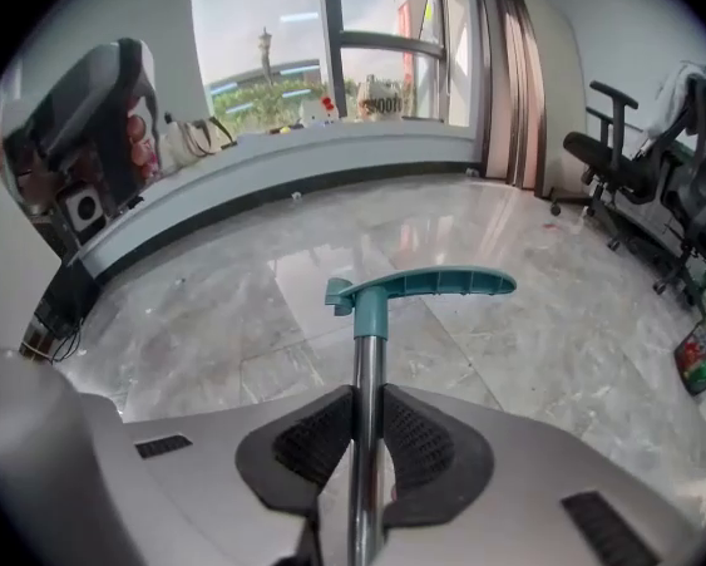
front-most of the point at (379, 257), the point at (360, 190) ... The point at (379, 257)
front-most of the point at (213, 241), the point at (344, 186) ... The point at (213, 241)
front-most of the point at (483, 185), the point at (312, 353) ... The point at (312, 353)
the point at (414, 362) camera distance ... 0.326m
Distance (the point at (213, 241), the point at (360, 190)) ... 0.871m
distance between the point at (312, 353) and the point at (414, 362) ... 0.201m
